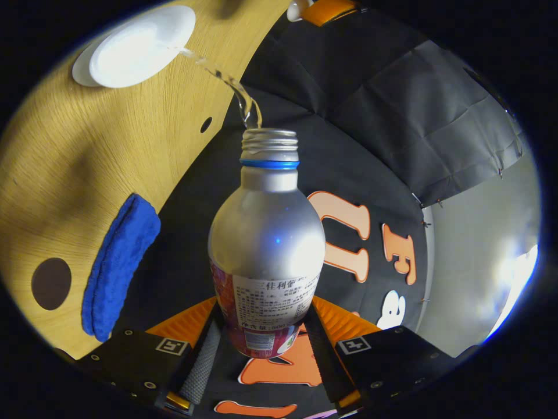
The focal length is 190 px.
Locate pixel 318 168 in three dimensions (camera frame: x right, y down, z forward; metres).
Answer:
(0.132, -0.154, 0.598)

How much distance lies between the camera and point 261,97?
0.596 metres

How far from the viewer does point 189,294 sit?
339 mm

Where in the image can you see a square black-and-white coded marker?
(172,345)

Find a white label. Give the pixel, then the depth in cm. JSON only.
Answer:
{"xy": [266, 299], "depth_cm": 7.9}

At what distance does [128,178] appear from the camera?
0.672ft

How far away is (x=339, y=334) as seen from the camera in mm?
75

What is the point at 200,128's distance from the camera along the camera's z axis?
390 millimetres

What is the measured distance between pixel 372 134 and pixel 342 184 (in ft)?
1.142

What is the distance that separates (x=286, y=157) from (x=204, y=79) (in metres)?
0.320

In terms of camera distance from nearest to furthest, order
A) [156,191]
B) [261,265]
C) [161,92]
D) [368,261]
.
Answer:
1. [261,265]
2. [161,92]
3. [156,191]
4. [368,261]

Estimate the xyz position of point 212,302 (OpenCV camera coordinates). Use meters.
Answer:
(-0.047, 0.078, 0.115)

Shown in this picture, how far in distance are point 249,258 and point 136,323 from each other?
1.542 ft

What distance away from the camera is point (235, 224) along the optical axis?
0.256 feet

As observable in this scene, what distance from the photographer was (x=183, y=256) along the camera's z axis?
0.376 meters

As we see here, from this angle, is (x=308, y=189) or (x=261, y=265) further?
(x=308, y=189)

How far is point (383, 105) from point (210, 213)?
0.907 m

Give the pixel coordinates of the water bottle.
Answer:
[266, 233]

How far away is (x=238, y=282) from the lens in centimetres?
7.8
